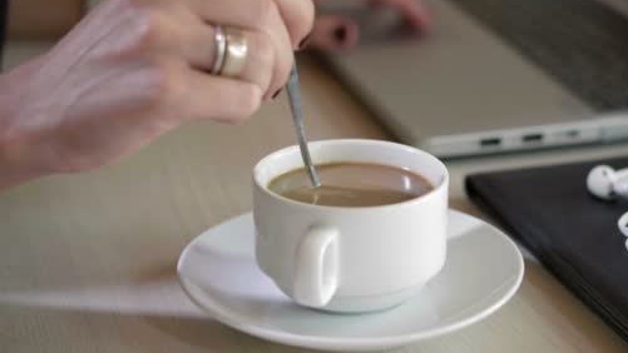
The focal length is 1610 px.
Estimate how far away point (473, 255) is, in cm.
72.0
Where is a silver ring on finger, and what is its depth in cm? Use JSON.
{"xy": [235, 53], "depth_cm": 64.7}
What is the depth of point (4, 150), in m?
0.676
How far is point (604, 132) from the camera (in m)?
0.881
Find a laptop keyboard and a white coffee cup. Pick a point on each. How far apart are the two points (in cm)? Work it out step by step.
Laptop keyboard: pixel (582, 40), depth ≈ 103.2 cm
White coffee cup: pixel (351, 234), depth ≈ 65.3 cm
Offset in the image plane ≈ 17.4 cm
Depth offset = 103.2 - 65.3 = 37.9 cm
Total distance = sqrt(offset in the image plane^2 + depth offset^2) = sqrt(17.4^2 + 37.9^2) = 41.7 cm
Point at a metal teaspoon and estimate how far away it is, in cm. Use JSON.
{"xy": [300, 123], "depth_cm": 70.6}
